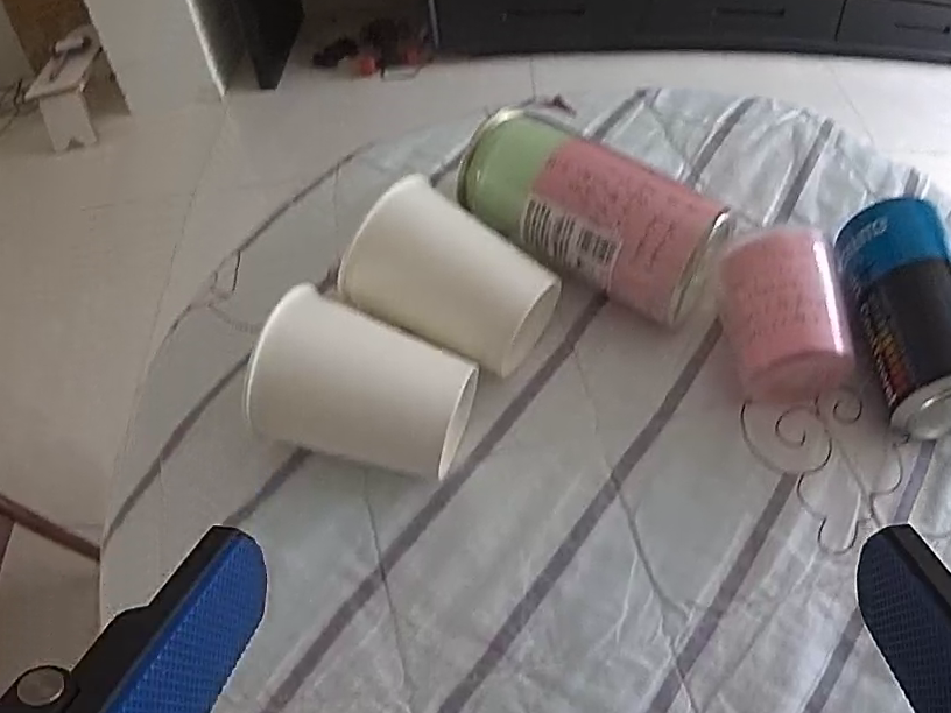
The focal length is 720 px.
In terms of the image's left and right, which way does the small pink cup at (783, 313) go to reach the green-and-pink can at (596, 218)?

left

To get the green-and-pink can at (596, 218) over to the blue-and-black can at (922, 317), would it have to go right or left in the image?

right

